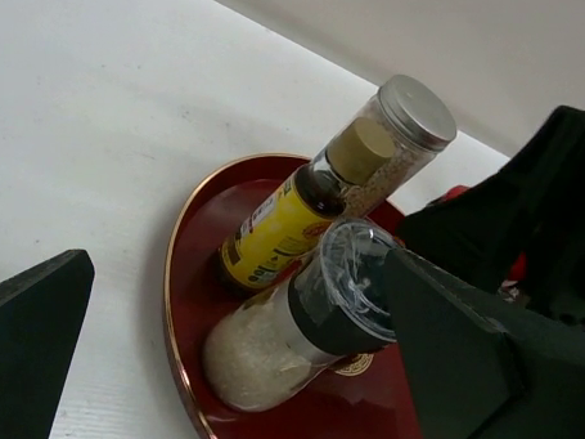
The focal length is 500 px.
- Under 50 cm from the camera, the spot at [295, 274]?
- Yes.
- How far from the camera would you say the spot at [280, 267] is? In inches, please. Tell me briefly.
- The estimated depth of the spot at [280, 267] from the camera is 12.7 in.
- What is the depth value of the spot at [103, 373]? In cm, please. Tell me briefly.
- The spot at [103, 373] has a depth from the camera of 27.3 cm.
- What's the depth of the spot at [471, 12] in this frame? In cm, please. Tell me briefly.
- From where the picture was taken, the spot at [471, 12] is about 63.3 cm away.
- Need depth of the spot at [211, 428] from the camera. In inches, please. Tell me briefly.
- The z-distance from the camera to the spot at [211, 428] is 11.3 in.
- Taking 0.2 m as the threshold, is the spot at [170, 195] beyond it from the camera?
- Yes.
